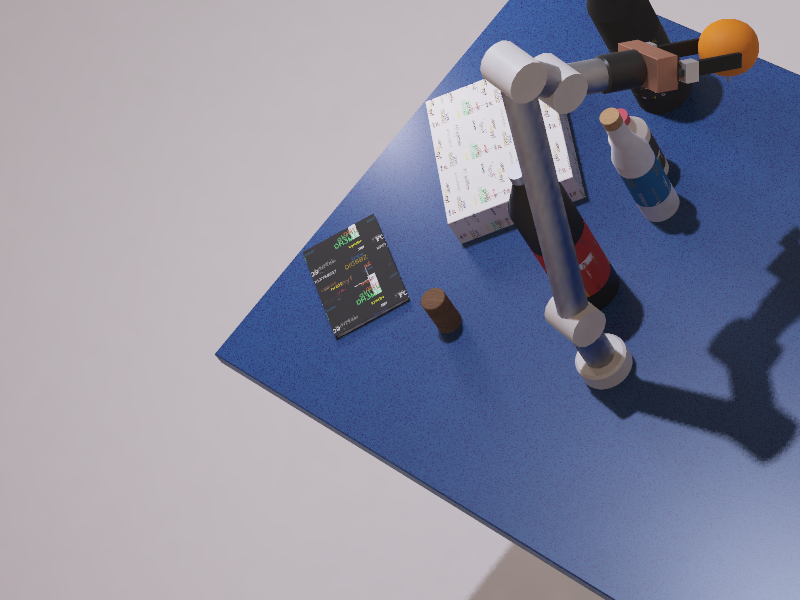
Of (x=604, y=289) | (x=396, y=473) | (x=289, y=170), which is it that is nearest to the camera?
(x=604, y=289)

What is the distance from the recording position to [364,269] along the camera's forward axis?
4194 millimetres

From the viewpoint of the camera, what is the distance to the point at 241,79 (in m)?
5.888

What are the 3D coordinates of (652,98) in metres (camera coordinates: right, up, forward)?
(0.387, 0.309, 4.105)

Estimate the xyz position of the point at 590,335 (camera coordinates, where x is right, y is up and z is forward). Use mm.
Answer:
(270, -50, 3799)

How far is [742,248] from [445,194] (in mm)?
490

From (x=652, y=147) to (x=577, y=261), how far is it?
363mm

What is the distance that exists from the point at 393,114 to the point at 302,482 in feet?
2.892

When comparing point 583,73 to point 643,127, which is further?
point 643,127

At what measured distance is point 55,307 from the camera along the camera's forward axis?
5738 millimetres

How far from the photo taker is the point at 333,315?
4.168 meters

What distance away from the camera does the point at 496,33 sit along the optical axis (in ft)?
14.333

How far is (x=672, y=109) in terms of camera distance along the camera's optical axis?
4.128 m

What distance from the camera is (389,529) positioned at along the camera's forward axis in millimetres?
5066

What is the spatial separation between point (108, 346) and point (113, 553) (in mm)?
511

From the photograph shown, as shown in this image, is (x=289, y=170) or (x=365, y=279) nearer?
(x=365, y=279)

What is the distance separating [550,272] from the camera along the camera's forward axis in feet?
12.210
